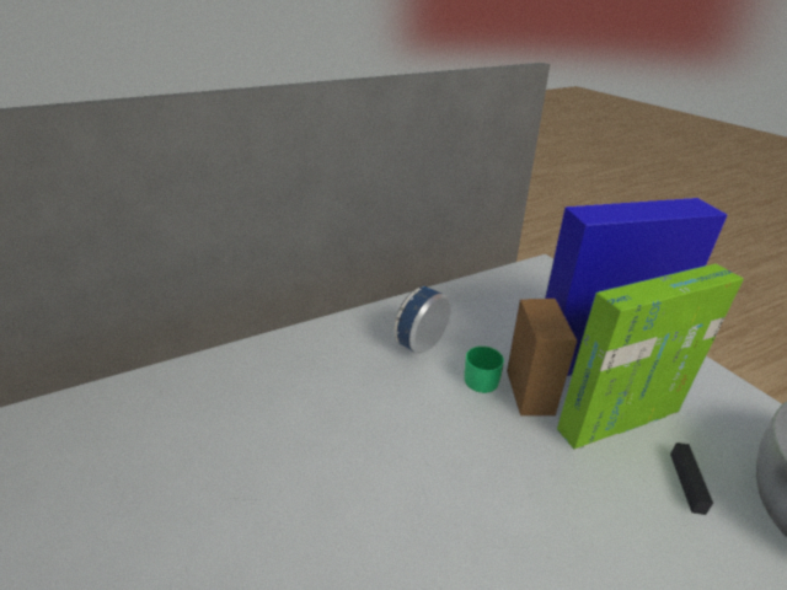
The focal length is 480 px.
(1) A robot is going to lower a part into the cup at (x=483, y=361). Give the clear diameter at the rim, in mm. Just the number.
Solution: 43
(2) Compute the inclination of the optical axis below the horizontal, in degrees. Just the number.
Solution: 34
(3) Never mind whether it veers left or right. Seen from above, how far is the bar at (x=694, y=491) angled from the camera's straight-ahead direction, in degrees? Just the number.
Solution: 10
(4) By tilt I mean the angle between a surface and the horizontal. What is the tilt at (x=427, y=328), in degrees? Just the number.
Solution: 90
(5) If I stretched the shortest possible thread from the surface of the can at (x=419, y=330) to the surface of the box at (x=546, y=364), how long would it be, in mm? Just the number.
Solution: 97
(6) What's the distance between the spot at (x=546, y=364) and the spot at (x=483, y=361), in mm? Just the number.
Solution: 114
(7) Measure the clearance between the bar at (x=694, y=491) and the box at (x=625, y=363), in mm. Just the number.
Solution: 40
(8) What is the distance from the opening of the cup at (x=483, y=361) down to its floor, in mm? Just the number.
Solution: 35
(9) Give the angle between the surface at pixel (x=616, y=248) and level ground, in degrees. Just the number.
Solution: 90
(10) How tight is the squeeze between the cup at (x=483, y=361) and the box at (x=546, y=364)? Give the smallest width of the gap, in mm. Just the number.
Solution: 12
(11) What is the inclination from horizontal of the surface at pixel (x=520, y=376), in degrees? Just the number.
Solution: 90
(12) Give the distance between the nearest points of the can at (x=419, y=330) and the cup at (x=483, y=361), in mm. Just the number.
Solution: 59
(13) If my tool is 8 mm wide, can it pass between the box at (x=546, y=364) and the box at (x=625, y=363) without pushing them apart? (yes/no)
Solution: Yes
